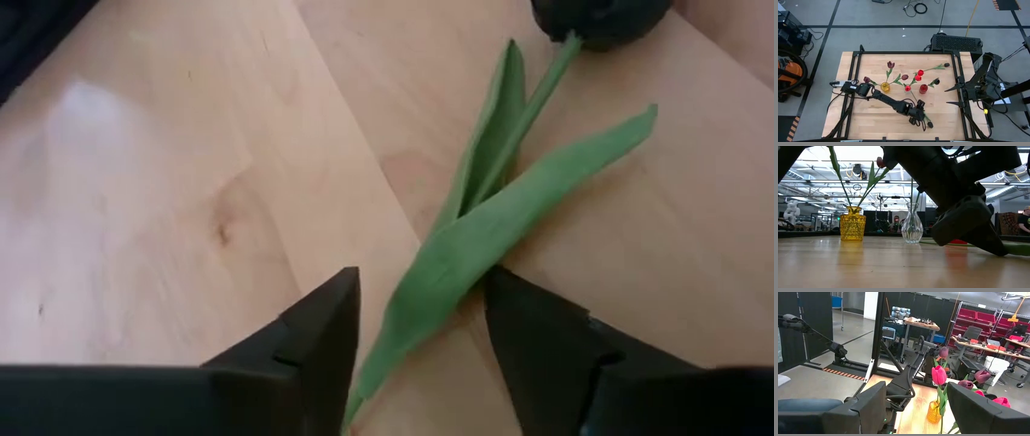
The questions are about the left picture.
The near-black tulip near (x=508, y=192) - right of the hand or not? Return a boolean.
true
